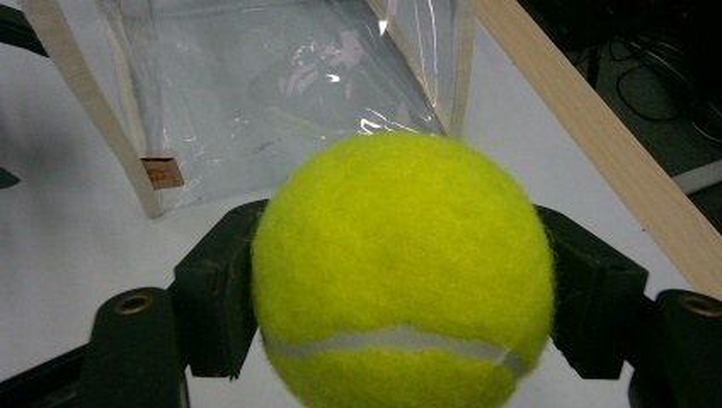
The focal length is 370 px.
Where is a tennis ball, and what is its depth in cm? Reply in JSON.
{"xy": [404, 288], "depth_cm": 6.0}
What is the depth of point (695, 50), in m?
1.429
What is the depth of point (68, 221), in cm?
24.4
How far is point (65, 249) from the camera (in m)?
0.236
